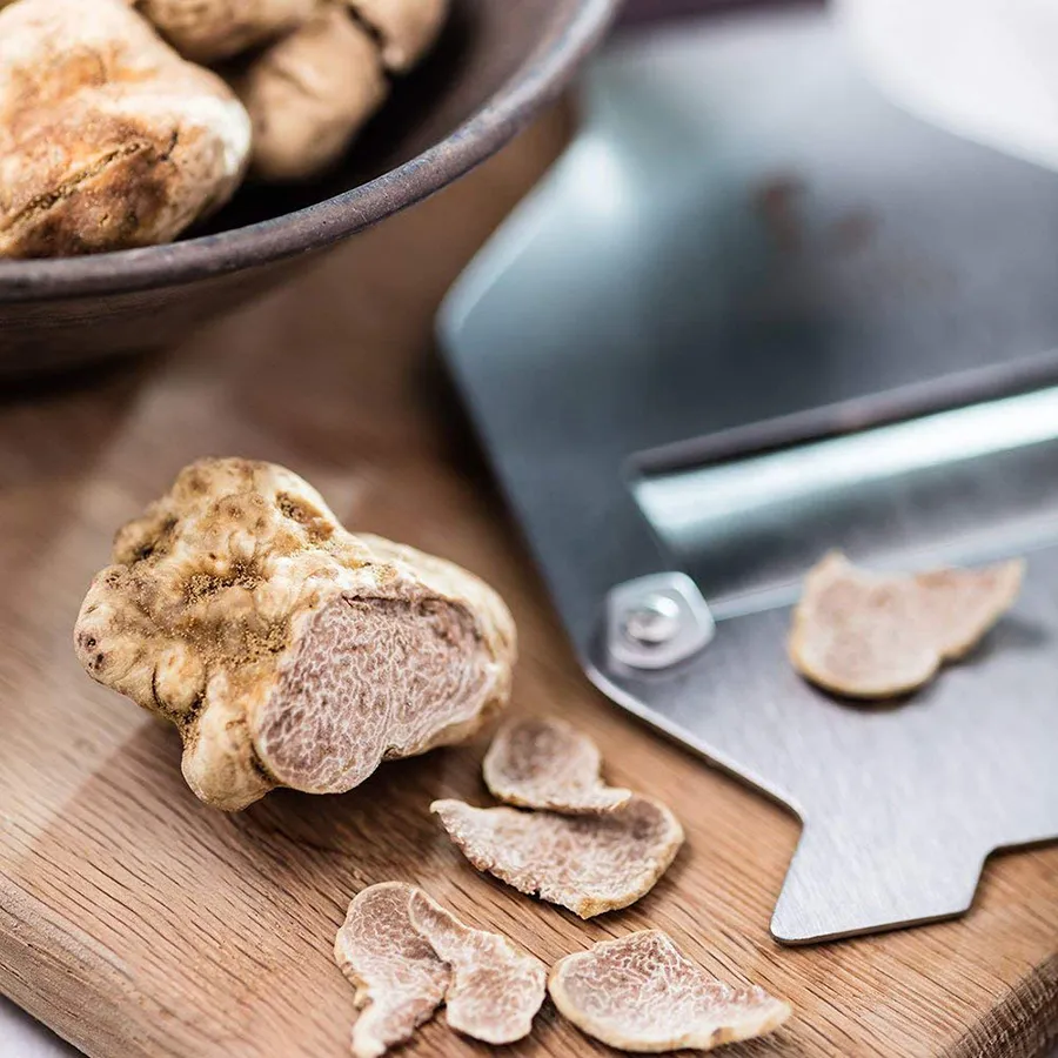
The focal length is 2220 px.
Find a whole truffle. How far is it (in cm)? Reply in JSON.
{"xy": [289, 636], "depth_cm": 24.7}
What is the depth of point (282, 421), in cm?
32.1
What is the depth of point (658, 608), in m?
0.29
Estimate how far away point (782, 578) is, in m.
0.30
